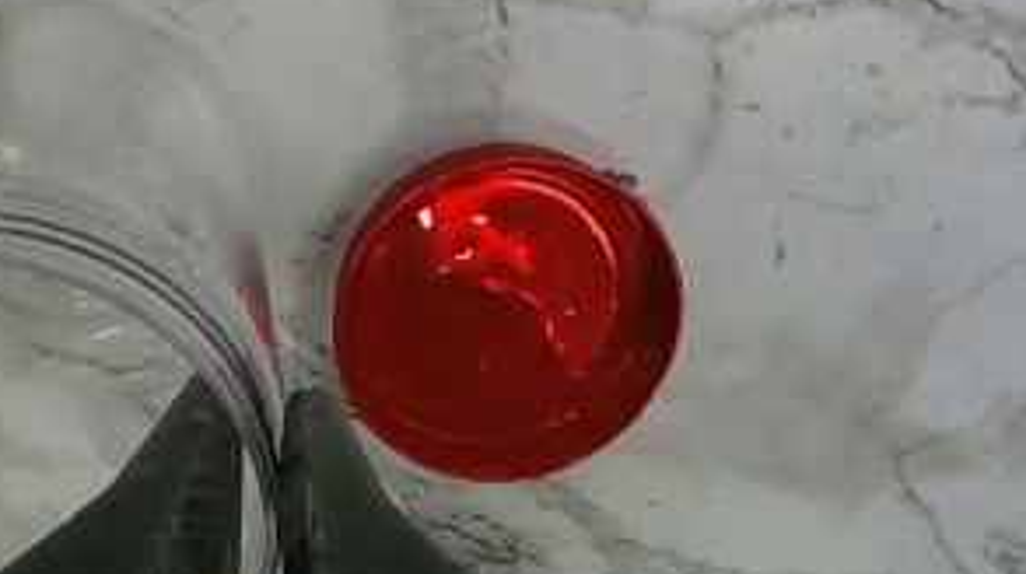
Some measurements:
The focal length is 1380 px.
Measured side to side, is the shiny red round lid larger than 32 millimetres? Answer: yes
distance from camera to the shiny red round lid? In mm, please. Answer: 260 millimetres
